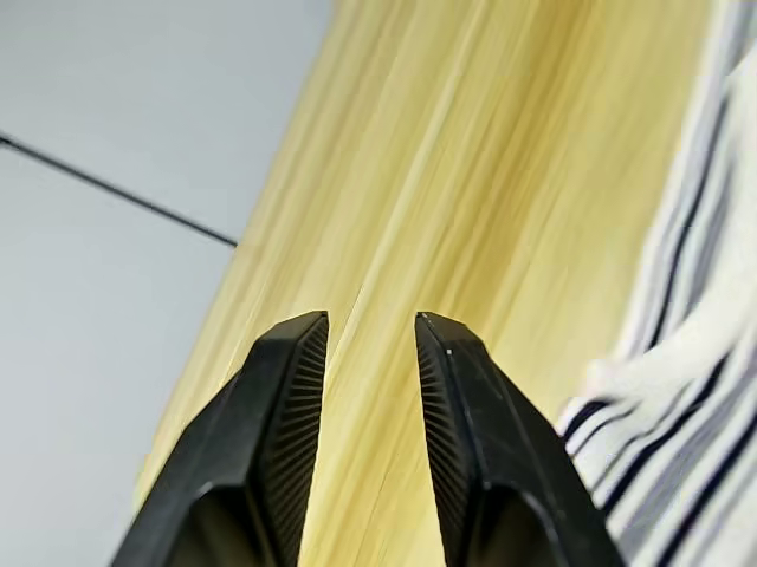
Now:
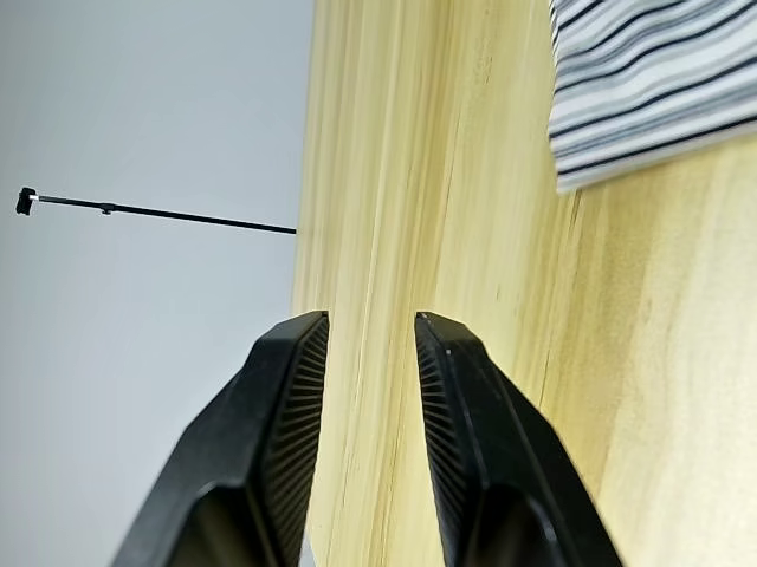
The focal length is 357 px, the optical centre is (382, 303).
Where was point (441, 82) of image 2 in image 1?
[530, 152]
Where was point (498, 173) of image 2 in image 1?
[631, 299]
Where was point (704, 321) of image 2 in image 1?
out of view
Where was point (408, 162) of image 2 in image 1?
[450, 228]
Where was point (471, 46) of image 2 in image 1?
[594, 124]
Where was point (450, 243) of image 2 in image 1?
[510, 361]
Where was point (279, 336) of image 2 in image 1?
on the gripper
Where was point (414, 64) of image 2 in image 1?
[484, 120]
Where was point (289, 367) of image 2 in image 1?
on the gripper
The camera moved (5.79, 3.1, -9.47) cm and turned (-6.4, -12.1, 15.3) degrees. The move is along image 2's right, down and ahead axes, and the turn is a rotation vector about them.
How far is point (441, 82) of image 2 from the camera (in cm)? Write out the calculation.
In image 1: (530, 152)
Lens distortion: small
Corrected for the turn = (530, 152) rotated by (6.4, 12.1, -15.3) degrees = (579, 30)
Parallax in x = 579 - 441 = 138 px
Pixels from centre = 579 - 382 = 197 px
Depth = (focal length * move right - pixels from centre * move ahead) / parallax = (357 * 5.79 - 197 * (-9.47)) / 138 = (2067.03 - (-1865.59)) / 138 = 3932.62 / 138 = 28.5 cm
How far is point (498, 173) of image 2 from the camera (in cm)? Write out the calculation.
In image 1: (631, 299)
Lens distortion: small
Corrected for the turn = (631, 299) rotated by (6.4, 12.1, -15.3) degrees = (752, 162)
Parallax in x = 752 - 498 = 254 px
Pixels from centre = 752 - 382 = 370 px
Depth = (focal length * move right - pixels from centre * move ahead) / parallax = (357 * 5.79 - 370 * (-9.47)) / 254 = (2067.03 - (-3503.9)) / 254 = 5570.93 / 254 = 21.9 cm
